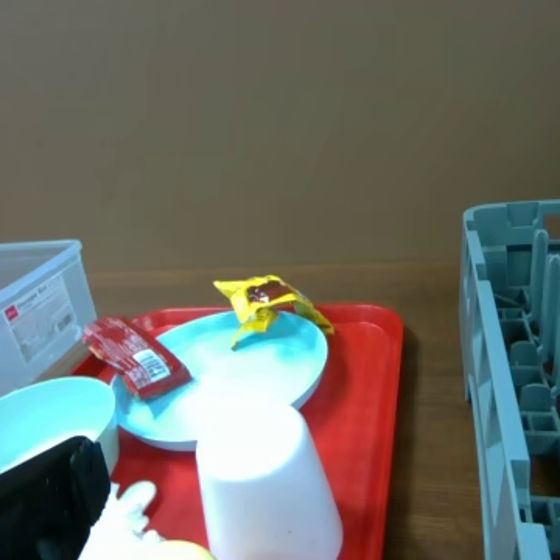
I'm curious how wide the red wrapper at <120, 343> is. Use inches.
The red wrapper at <120, 343>: about 1.6 inches.
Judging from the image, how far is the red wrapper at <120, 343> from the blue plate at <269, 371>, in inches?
That's roughly 5.1 inches.
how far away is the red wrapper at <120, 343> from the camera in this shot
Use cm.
Estimated at 43.0 centimetres.
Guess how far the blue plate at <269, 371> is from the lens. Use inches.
17.4 inches, roughly.
